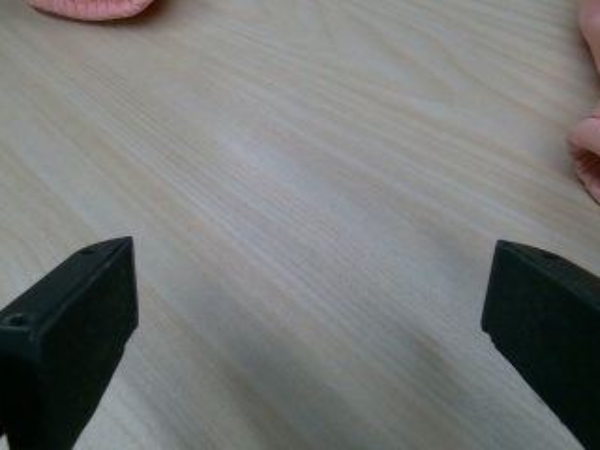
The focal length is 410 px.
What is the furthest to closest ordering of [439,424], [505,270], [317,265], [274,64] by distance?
[274,64]
[317,265]
[439,424]
[505,270]

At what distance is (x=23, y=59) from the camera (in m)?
0.191

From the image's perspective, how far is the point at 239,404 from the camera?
0.116m

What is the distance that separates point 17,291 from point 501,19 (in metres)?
0.226

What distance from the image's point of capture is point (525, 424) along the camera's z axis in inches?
4.42

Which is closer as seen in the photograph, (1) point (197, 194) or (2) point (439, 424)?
(2) point (439, 424)

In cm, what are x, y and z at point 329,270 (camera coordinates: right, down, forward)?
(0.9, 1.5, 13.4)

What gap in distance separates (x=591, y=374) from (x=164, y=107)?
16.5 cm

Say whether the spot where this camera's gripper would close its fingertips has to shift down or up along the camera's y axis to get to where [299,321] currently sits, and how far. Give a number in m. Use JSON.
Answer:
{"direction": "down", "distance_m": 0.024}

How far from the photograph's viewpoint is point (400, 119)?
6.43 inches

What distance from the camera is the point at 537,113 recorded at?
162 mm

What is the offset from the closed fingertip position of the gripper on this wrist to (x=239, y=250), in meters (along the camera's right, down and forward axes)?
(-0.021, 0.002, 0.026)

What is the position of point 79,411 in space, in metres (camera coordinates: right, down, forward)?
(-0.037, 0.031, 0.065)

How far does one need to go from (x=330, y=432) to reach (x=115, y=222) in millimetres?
102

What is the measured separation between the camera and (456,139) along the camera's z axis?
15.7cm

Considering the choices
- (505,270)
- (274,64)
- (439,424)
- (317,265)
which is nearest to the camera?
(505,270)

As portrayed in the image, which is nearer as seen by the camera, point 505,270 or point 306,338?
point 505,270

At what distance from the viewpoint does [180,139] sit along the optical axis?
0.534 feet

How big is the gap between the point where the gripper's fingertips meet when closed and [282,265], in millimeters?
25

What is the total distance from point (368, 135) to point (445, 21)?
0.076 metres

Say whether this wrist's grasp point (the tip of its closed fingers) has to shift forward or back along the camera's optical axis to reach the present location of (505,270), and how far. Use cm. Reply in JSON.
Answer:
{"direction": "back", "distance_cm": 2.6}

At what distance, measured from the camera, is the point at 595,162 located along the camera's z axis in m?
0.141

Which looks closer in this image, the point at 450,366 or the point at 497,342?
the point at 497,342

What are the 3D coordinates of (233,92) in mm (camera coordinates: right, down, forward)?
(-29, -57, 174)

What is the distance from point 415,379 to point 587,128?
9.1 cm

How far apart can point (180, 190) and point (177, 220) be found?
0.013 meters

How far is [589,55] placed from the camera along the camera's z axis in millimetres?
175
